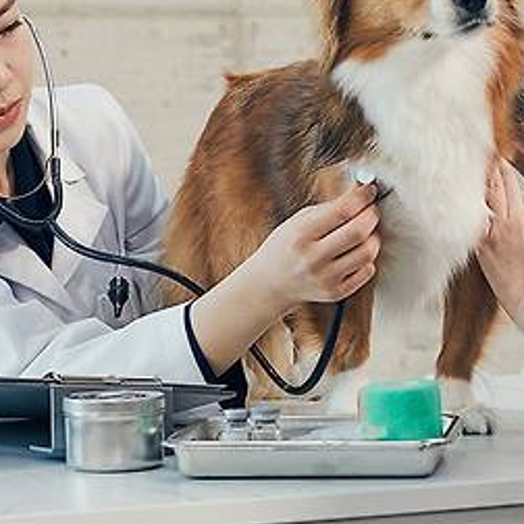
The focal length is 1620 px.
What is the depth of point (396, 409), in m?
1.400
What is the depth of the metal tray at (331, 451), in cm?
134.9
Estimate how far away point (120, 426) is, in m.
1.410
